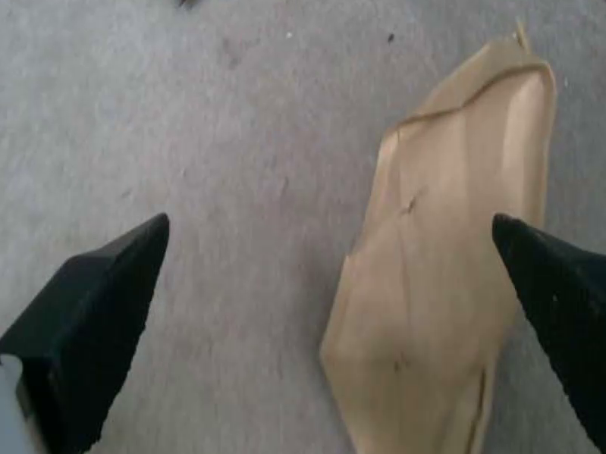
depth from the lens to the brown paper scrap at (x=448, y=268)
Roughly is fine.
About 7in.
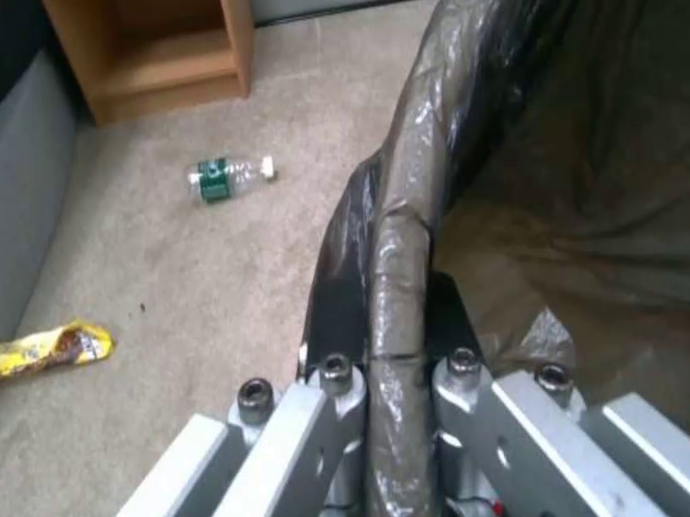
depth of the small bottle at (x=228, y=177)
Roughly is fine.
About 34in.
